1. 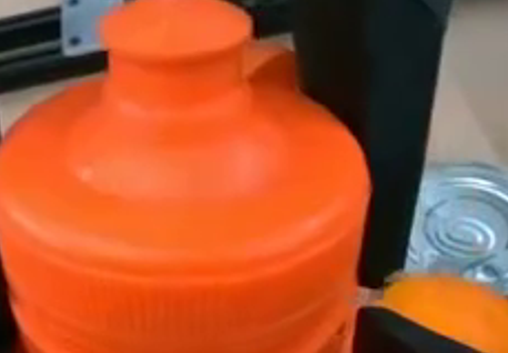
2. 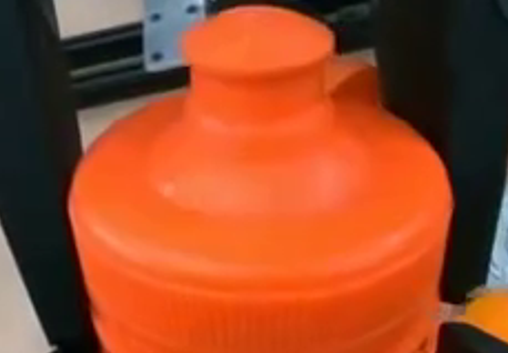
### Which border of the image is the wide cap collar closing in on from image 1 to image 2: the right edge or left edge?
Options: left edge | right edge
right edge

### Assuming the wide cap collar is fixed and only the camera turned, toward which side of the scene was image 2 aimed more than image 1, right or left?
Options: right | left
left

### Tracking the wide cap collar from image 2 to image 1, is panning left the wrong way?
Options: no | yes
no

